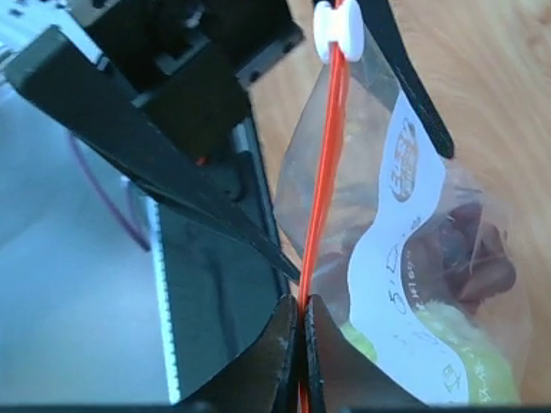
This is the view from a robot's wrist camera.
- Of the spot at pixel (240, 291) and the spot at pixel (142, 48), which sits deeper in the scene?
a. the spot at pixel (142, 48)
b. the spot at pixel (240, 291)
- b.
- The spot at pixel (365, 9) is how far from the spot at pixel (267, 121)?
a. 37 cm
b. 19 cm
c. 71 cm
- a.
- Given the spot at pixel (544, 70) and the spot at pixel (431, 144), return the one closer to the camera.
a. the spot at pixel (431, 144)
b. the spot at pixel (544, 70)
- a.
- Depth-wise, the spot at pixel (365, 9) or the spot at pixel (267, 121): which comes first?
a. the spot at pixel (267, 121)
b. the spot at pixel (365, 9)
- b.
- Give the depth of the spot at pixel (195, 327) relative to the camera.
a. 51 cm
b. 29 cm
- a.
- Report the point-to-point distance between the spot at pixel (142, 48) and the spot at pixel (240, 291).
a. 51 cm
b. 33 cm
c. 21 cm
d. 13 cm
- b.
